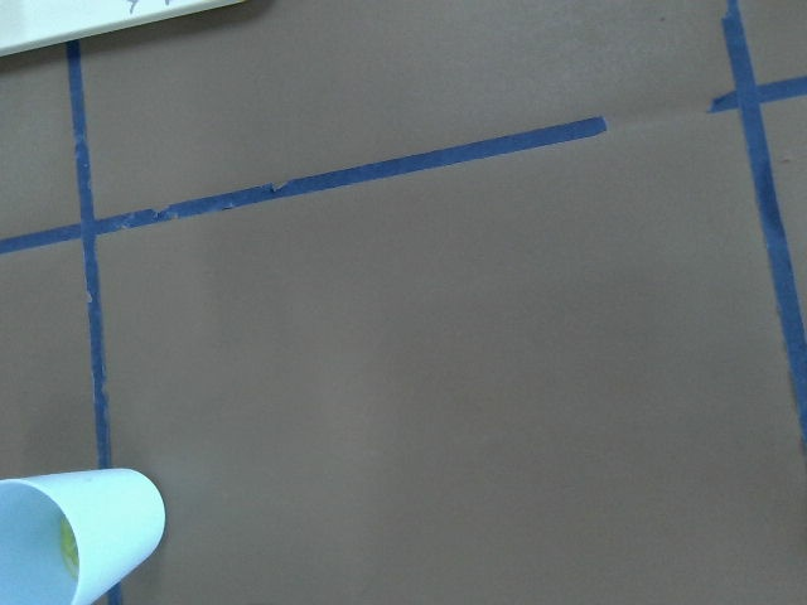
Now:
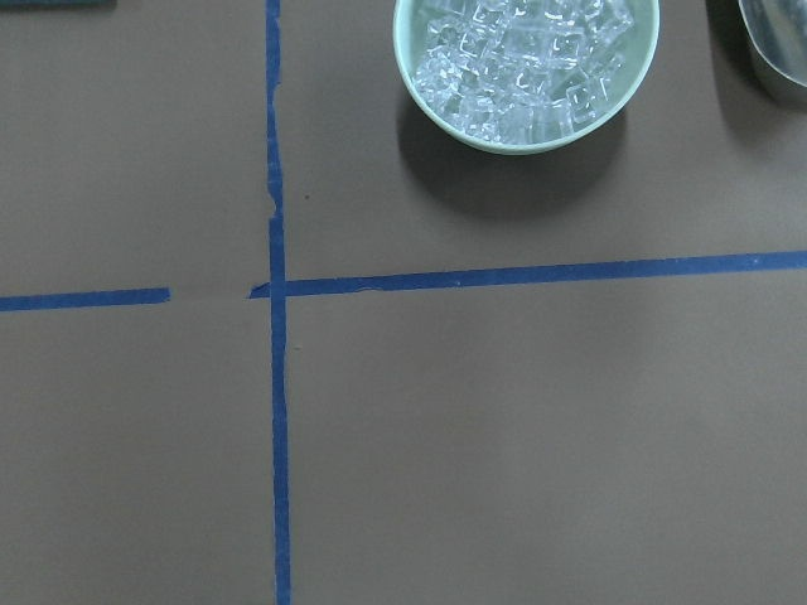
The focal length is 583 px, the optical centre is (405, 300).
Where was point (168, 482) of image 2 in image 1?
[638, 341]
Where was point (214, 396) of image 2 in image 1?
[684, 232]
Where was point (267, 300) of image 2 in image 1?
[736, 111]
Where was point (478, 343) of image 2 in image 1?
out of view
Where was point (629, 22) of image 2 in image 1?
out of view
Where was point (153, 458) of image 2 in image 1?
[613, 315]
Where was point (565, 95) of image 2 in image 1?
out of view
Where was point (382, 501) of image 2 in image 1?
out of view
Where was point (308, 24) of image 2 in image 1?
out of view
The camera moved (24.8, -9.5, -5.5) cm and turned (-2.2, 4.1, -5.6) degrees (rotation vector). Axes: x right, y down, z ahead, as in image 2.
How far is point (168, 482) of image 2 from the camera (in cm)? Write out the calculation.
In image 1: (638, 341)
Lens distortion: small
Without the rotation = (638, 341) rotated by (2.2, -4.1, 5.6) degrees = (587, 338)
Disparity in x = 587 - 168 = 419 px
Pixels from centre = 587 - 405 = 182 px
Depth = (focal length × move right - pixels from centre × move ahead) / disparity = (583 × 24.8 - 182 × (-5.5)) / 419 = (14458.4 - (-1001)) / 419 = 15459.4 / 419 = 36.9 cm
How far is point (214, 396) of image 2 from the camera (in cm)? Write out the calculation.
In image 1: (684, 232)
Lens distortion: small
Without the rotation = (684, 232) rotated by (2.2, -4.1, 5.6) degrees = (642, 237)
Disparity in x = 642 - 214 = 428 px
Pixels from centre = 642 - 405 = 237 px
Depth = (focal length × move right - pixels from centre × move ahead) / disparity = (583 × 24.8 - 237 × (-5.5)) / 428 = (14458.4 - (-1303.5)) / 428 = 15761.9 / 428 = 36.8 cm
